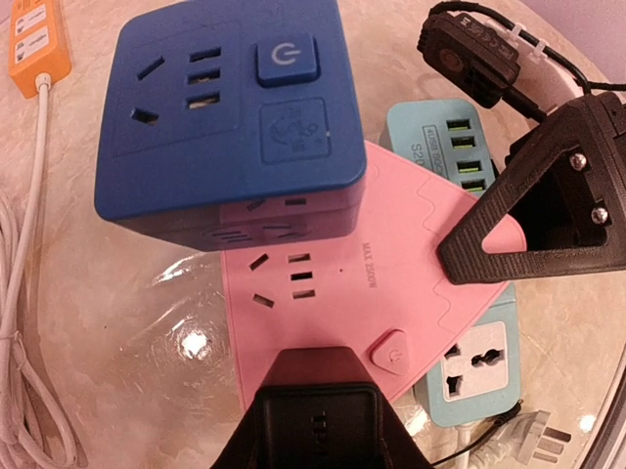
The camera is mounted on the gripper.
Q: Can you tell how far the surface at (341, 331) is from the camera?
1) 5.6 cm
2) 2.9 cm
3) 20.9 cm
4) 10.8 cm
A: 4
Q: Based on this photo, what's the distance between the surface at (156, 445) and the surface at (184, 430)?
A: 1.9 cm
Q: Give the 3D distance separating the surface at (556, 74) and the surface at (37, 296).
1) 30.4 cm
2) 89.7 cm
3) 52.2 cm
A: 1
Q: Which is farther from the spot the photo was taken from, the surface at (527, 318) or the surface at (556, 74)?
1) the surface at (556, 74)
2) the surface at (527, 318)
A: 2
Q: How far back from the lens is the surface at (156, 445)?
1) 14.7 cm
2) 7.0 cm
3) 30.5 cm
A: 1
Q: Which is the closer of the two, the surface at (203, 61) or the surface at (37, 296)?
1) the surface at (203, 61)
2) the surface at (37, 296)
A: 1
